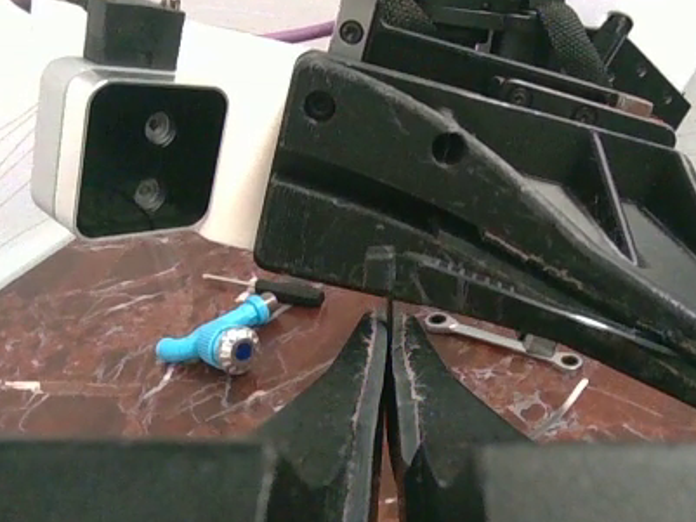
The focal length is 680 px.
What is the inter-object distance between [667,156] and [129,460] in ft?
0.54

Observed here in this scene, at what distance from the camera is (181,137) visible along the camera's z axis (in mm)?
176

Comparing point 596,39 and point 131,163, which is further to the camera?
point 596,39

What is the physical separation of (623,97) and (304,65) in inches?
3.38

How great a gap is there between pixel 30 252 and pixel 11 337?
0.580 feet

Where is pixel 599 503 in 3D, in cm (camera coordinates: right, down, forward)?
(1.2, 1.2, 3.2)

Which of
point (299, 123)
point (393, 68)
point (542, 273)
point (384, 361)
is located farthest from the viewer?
point (393, 68)

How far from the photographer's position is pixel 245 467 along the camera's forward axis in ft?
0.11

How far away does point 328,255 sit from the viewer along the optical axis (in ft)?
0.54

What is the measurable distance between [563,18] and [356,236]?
13.9 cm

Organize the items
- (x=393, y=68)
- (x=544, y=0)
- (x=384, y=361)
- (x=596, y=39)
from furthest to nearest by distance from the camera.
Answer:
(x=596, y=39) > (x=544, y=0) > (x=393, y=68) > (x=384, y=361)

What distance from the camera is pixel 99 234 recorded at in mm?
170

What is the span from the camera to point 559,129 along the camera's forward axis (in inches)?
6.46

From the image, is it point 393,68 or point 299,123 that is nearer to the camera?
point 299,123

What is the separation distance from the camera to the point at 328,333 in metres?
0.59

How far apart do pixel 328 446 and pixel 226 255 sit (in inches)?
26.70

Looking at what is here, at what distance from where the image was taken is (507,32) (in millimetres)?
236

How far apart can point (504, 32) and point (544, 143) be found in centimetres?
8.7

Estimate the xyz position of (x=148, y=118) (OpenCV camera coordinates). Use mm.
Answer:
(-48, -35, 167)

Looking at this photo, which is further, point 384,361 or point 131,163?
point 131,163

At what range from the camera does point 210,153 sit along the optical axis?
18.4 cm

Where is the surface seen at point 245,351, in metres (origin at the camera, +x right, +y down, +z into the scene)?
(-0.080, 0.071, 0.543)

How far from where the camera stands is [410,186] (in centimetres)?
15.2
